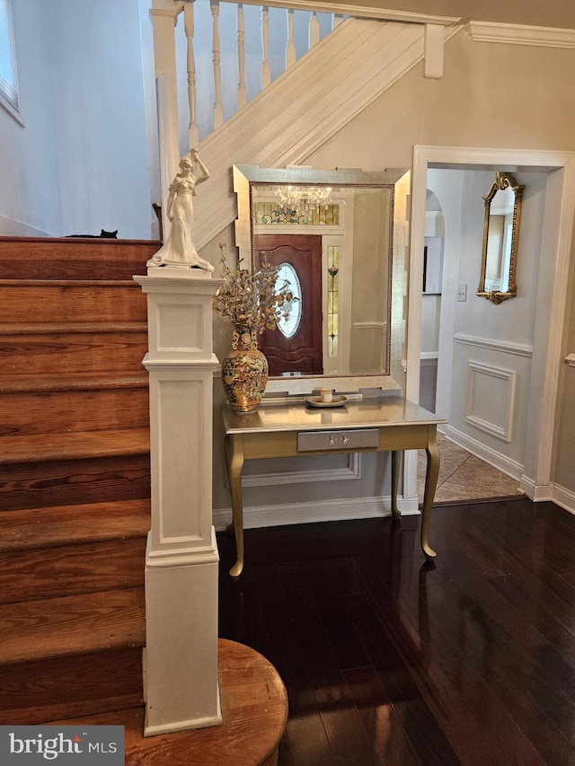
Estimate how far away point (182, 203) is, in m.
1.19
